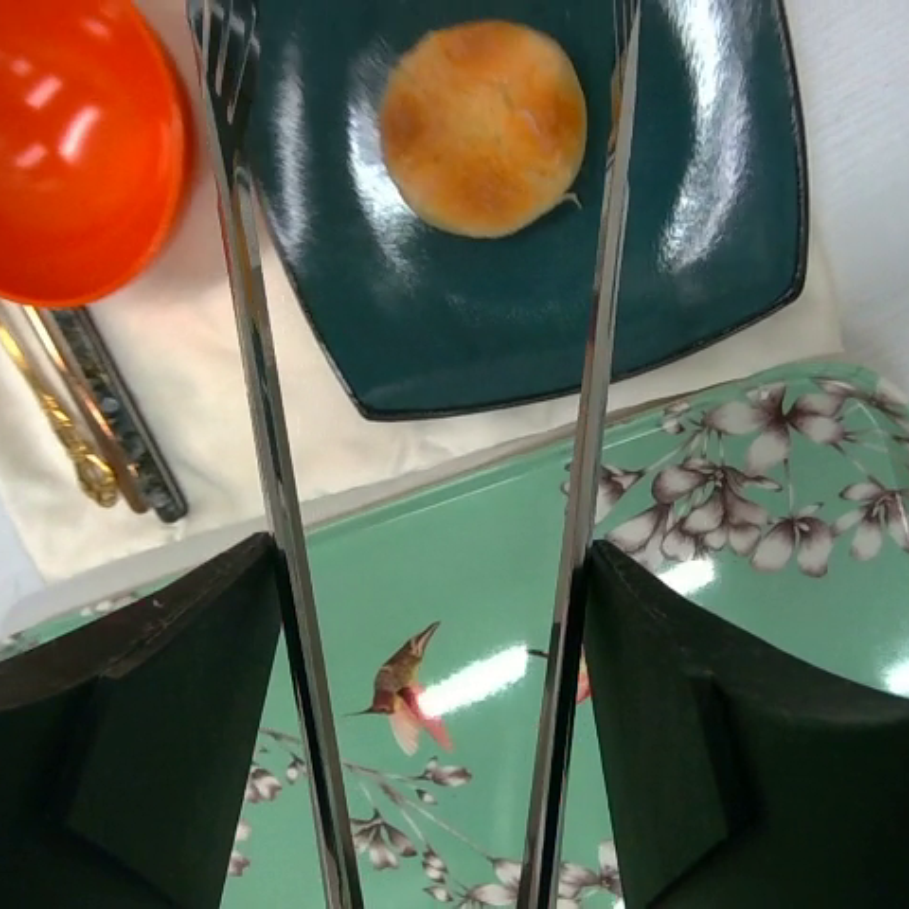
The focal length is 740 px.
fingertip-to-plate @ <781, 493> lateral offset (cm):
13.4 to the right
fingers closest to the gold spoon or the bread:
bread
